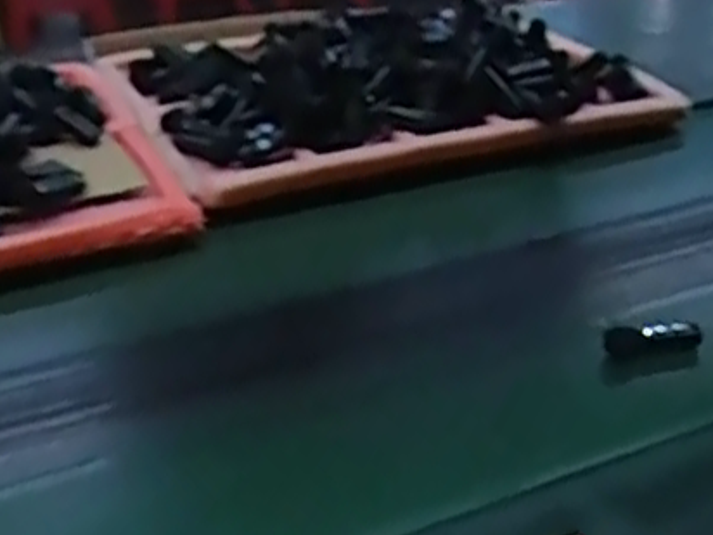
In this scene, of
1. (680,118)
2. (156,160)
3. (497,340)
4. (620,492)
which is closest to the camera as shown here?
(620,492)

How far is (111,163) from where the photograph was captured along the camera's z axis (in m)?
0.86

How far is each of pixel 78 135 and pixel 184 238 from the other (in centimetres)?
16.0

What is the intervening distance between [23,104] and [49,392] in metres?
0.33

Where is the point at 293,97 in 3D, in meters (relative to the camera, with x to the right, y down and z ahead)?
(-0.055, -0.148, 0.918)

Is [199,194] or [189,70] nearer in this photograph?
[199,194]

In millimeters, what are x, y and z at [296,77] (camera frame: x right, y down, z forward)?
(-52, -165, 908)

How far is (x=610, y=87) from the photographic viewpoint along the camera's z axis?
3.437ft

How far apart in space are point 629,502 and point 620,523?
0.01m

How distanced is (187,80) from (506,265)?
400 millimetres

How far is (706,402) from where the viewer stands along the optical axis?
2.303 feet

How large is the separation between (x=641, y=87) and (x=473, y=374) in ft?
1.33

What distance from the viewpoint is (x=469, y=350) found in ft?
2.54

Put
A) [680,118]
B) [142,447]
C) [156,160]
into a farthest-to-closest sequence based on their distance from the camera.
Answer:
[680,118] → [156,160] → [142,447]

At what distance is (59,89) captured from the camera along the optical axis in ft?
2.99

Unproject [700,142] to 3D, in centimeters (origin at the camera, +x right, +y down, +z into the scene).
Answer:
(33.0, -12.0, 101.0)

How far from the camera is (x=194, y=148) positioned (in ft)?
2.95

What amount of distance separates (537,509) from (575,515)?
0.02m

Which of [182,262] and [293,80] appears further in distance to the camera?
[293,80]

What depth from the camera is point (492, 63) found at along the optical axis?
3.266 feet

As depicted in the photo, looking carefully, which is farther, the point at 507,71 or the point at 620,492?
the point at 507,71

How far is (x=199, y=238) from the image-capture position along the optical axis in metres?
0.80

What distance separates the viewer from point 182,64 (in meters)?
1.02
